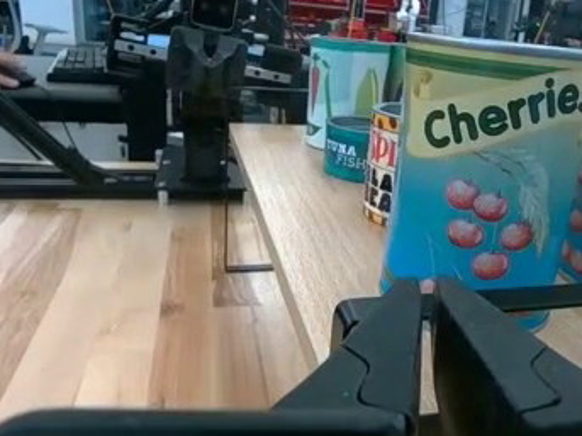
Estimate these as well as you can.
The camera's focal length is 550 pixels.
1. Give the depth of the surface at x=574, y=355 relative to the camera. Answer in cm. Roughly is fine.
Depth: 18 cm.
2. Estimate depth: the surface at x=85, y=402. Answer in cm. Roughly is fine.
About 37 cm.
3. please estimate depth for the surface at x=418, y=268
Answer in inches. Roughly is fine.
Maybe 8 in.
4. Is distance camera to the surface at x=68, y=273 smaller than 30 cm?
no
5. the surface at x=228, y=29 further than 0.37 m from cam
yes
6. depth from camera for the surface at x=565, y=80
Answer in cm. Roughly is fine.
Looks like 15 cm.
